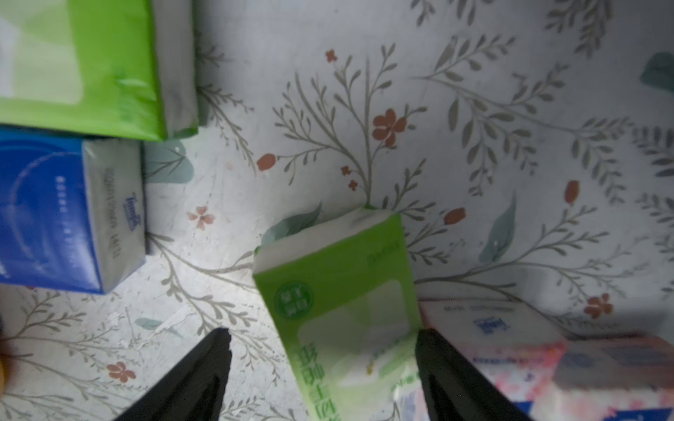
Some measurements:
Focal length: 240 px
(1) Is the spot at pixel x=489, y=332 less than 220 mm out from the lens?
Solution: Yes.
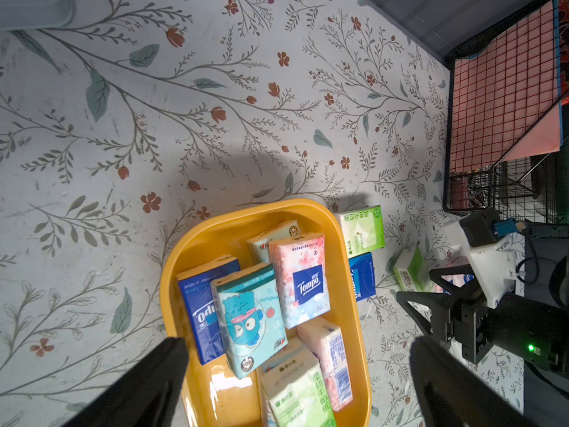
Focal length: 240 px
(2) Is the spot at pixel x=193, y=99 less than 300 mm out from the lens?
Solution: Yes.
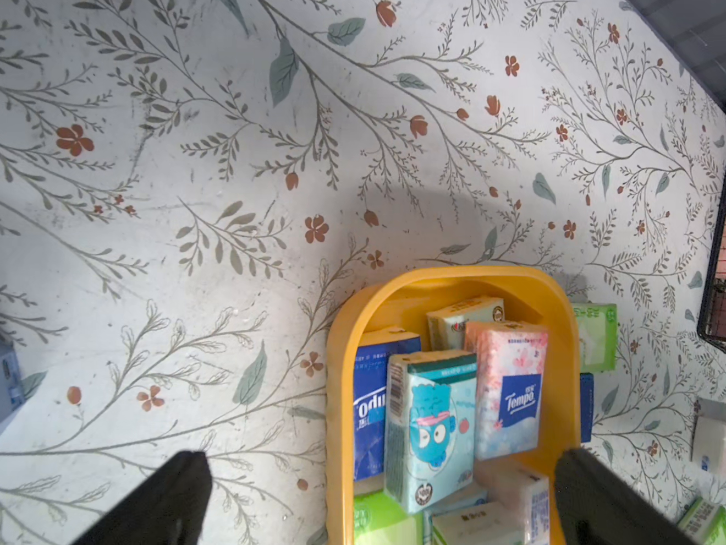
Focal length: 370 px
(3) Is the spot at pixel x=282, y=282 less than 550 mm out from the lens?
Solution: Yes.
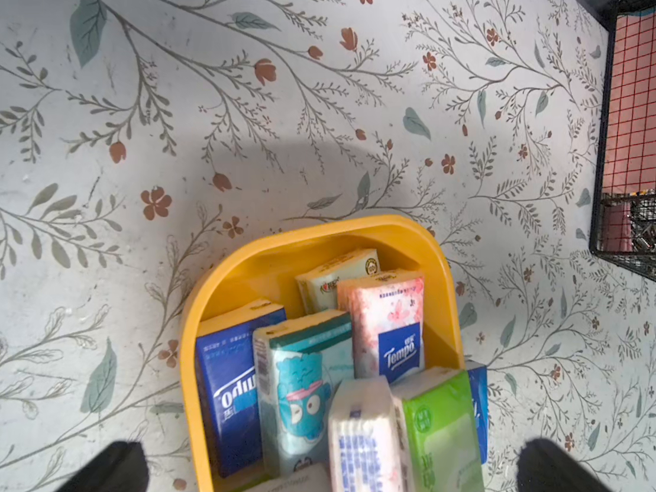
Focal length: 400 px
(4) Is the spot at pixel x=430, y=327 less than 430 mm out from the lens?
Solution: Yes.
